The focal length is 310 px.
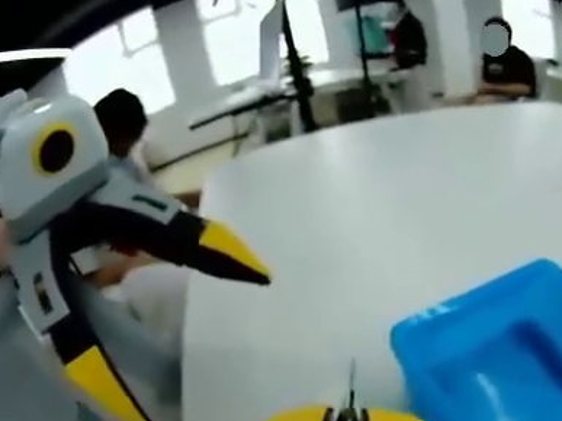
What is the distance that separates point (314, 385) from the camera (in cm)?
17.7

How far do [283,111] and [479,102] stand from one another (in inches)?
53.40

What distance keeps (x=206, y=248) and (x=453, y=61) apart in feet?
13.937

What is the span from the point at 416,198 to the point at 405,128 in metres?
0.315

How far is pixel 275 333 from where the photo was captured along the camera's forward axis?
22.7 cm

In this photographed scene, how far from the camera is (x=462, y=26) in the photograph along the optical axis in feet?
9.352

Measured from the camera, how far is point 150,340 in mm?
231

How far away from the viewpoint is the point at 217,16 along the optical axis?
3.367 meters

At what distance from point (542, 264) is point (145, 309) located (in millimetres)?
708

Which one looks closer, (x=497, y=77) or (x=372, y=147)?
(x=372, y=147)

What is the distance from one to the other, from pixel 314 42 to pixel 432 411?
4216 millimetres

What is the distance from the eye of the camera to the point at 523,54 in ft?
4.255

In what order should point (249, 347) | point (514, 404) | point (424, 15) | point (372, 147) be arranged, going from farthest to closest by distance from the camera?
point (424, 15) → point (372, 147) → point (249, 347) → point (514, 404)

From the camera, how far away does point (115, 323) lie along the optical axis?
211 mm

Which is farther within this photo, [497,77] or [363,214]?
[497,77]

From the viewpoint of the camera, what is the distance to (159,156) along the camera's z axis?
413.6 cm

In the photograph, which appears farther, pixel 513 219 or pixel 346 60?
pixel 346 60

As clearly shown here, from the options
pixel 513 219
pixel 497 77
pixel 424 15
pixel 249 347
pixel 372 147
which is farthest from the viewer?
pixel 424 15

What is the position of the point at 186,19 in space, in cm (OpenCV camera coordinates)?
(-133.5, -248.7, 334.6)

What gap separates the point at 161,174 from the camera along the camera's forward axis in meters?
3.962

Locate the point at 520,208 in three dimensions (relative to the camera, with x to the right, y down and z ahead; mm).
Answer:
(267, -12, 274)

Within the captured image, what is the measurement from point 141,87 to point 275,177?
159.65 inches

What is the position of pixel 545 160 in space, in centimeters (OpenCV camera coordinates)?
(41.3, -10.1, 36.0)
